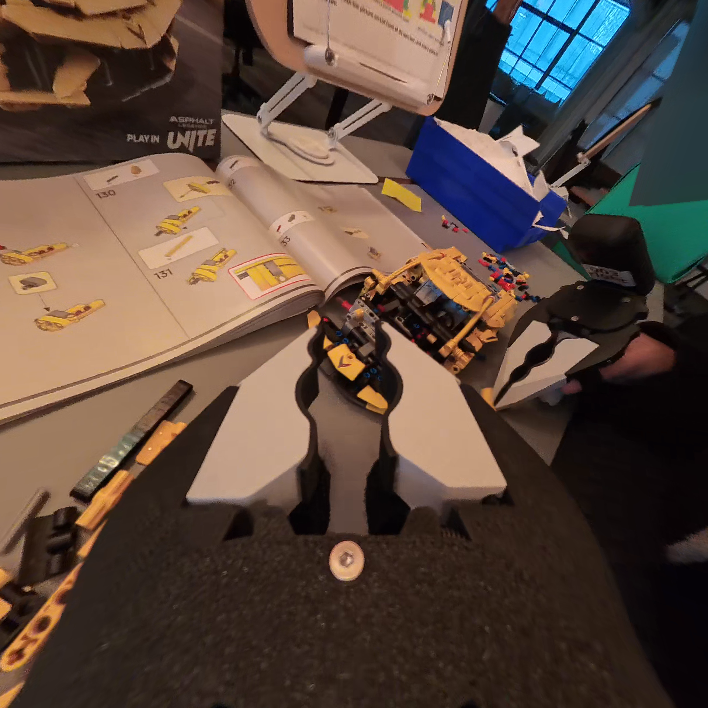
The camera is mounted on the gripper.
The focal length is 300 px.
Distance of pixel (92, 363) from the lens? The camera's distance to pixel (92, 363) comes out to 17 centimetres.
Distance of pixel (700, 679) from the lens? The camera's distance to pixel (700, 679) comes out to 17 centimetres.
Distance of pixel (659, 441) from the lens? The camera's distance to pixel (659, 441) comes out to 33 centimetres.
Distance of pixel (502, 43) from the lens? The camera's distance to pixel (502, 43) comes out to 127 centimetres.
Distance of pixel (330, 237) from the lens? The camera's distance to pixel (330, 237) comes out to 30 centimetres.
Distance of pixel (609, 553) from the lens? The camera's distance to pixel (609, 553) comes out to 21 centimetres.
